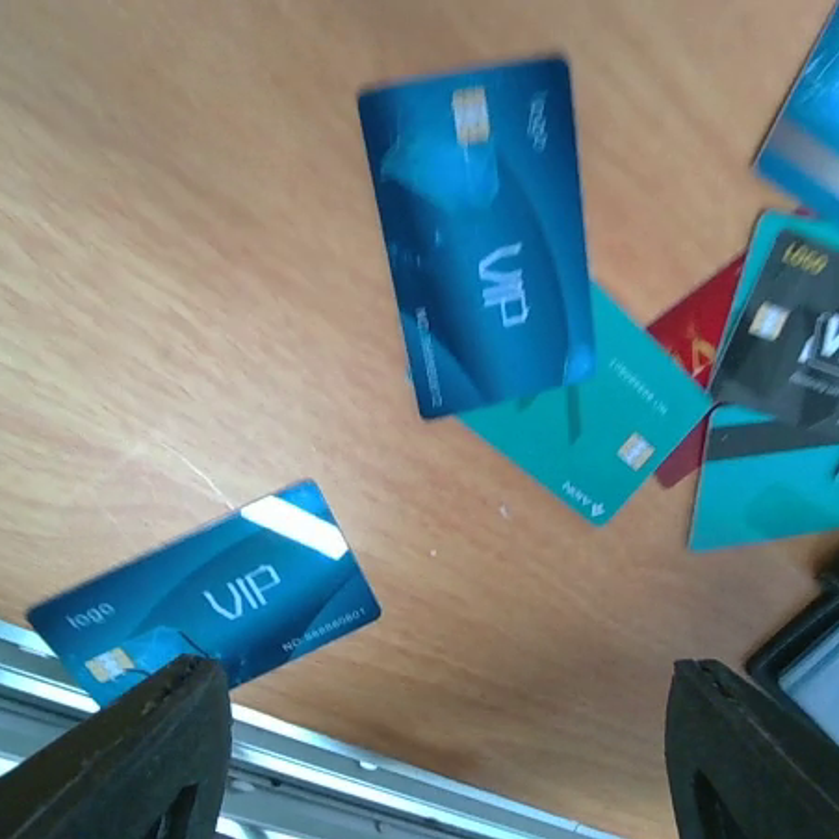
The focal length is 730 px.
What's the sideways correction so the jaws line up with the teal credit card at (591, 437)? Tell me briefly.
Answer: Maybe 4.2 centimetres right.
Is the arm lined up on the glossy blue plastic credit card at (257, 589), give or take 5 centimetres? Write 1 for yes and 0 for no.
Answer: 0
Check whether the black card at (830, 325) sits less than 30 centimetres away from the jaw tips. Write 1 for yes and 0 for no.
Answer: 1
How much does the wrist need to advance for the fingertips to be even with the teal credit card at (591, 437)? Tell me briefly.
Answer: I'd say 12.8 centimetres.
